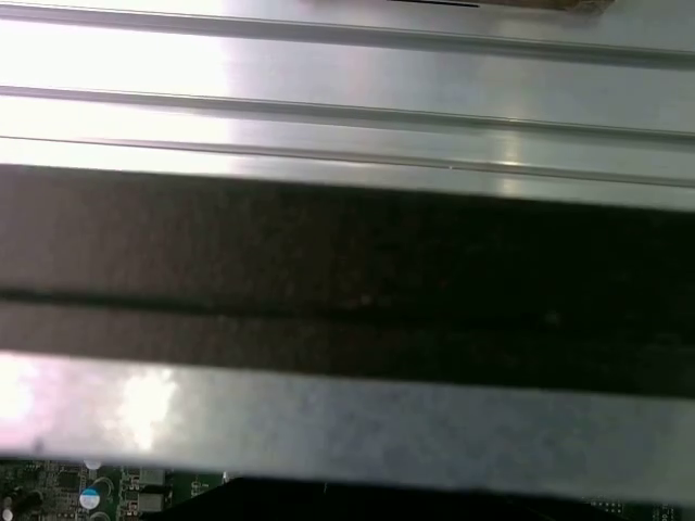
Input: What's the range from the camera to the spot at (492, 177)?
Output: 208mm from the camera.
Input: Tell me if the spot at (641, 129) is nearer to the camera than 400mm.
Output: Yes
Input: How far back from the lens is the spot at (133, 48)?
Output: About 204mm.
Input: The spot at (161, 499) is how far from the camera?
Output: Depth: 165mm.
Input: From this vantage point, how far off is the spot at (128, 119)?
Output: About 205mm.
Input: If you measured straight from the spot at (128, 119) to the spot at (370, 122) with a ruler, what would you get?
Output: Roughly 116mm in a straight line.
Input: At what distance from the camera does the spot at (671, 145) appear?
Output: Its depth is about 209mm.
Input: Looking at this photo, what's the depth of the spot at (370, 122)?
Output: I'd estimate 207mm.
